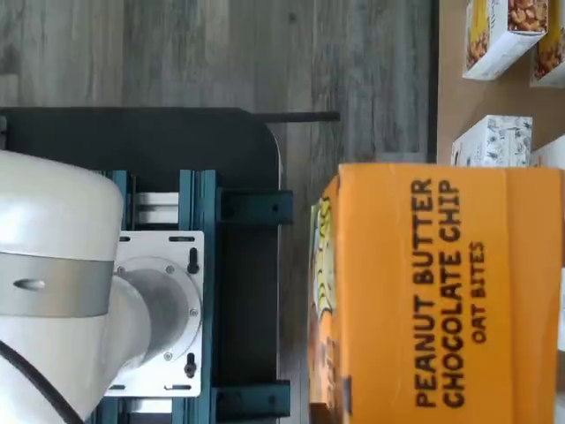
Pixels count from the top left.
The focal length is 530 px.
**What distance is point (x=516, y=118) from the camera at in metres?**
0.78 m

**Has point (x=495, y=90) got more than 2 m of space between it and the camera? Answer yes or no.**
no

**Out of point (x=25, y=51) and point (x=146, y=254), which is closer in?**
point (x=146, y=254)

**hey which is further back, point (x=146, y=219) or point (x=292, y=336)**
point (x=292, y=336)

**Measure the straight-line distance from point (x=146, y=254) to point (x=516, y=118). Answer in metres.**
0.55 m

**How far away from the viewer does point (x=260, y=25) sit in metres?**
1.06 m

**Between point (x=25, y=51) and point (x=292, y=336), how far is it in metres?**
0.78 m

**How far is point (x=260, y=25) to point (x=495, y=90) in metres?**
0.47 m

